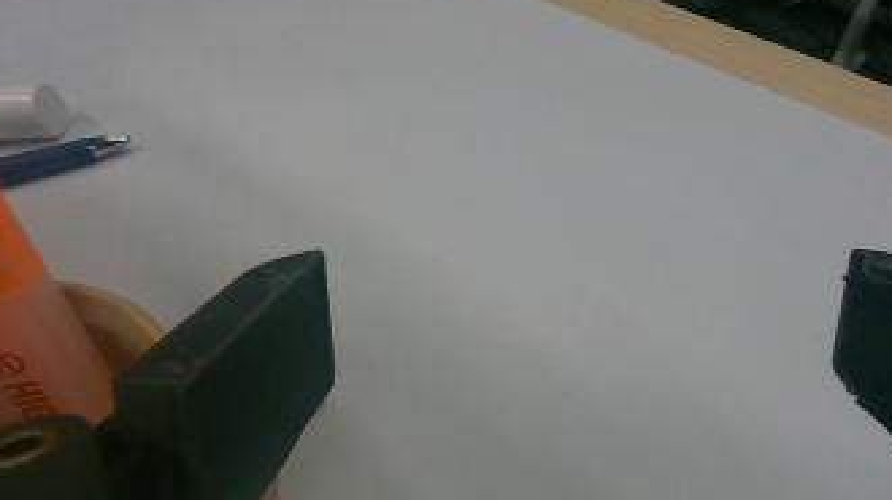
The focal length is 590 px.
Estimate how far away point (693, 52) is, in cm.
40.4
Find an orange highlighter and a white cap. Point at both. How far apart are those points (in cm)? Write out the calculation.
Orange highlighter: pixel (31, 366), depth ≈ 12.6 cm
White cap: pixel (17, 112), depth ≈ 26.9 cm
Offset in the image plane ≈ 15.5 cm
Depth offset = 26.9 − 12.6 = 14.3 cm
Straight-line distance = √(offset in the image plane² + depth offset²) = √(15.5² + 14.3²) = 21.1 cm
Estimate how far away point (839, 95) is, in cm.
38.0
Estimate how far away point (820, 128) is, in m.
0.318
